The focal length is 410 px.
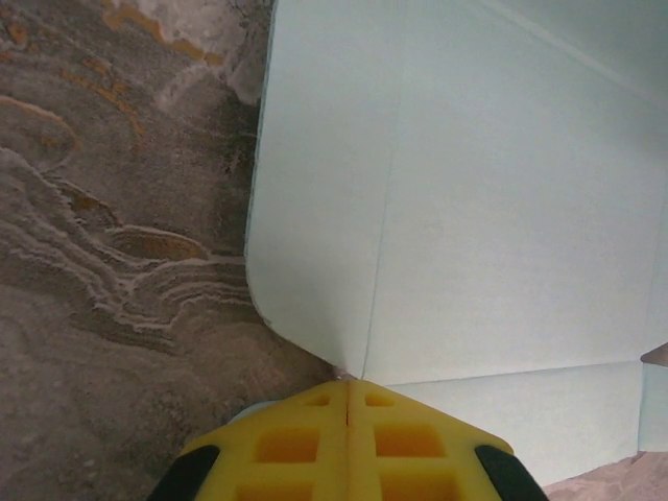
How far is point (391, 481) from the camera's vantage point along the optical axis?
0.188 feet

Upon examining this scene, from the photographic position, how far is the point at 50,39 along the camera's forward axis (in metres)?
0.064

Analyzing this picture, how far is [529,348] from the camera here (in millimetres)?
128

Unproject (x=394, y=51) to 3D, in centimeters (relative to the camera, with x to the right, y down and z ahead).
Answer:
(1.3, -4.5, 9.3)

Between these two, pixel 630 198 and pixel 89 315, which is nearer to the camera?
pixel 89 315

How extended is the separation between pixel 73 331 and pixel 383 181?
68 mm

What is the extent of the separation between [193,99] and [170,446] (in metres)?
0.066

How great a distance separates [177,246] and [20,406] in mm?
35

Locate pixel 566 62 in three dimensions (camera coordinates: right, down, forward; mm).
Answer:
(69, -58, 124)

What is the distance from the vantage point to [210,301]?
8.0 cm

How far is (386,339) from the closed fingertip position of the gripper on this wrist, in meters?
0.018

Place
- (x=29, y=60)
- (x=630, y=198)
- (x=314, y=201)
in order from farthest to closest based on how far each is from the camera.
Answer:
(x=630, y=198) > (x=314, y=201) > (x=29, y=60)

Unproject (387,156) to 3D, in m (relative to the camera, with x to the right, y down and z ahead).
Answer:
(0.011, -0.022, 0.094)

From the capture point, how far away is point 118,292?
0.235 feet

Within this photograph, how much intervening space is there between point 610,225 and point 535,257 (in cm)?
4.3

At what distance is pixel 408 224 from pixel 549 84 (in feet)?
0.219

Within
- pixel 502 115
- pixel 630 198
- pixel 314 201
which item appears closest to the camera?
pixel 314 201

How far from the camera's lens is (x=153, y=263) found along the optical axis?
0.074m

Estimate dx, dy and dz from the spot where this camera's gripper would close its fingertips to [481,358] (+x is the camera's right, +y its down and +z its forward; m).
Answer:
(0.040, -0.004, 0.024)

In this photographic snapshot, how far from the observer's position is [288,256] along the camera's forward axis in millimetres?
84

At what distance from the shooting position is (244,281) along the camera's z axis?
8.3 cm

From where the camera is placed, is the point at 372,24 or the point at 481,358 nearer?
the point at 372,24

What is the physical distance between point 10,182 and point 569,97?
0.467 ft

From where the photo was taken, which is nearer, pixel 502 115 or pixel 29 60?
pixel 29 60

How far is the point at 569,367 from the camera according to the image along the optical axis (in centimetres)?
14.1

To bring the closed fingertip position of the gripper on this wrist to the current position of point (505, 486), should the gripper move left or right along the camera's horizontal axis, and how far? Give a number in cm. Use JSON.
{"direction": "right", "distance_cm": 2.0}

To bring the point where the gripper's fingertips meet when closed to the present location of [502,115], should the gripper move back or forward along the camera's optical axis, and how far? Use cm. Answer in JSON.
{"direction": "forward", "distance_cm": 1.9}
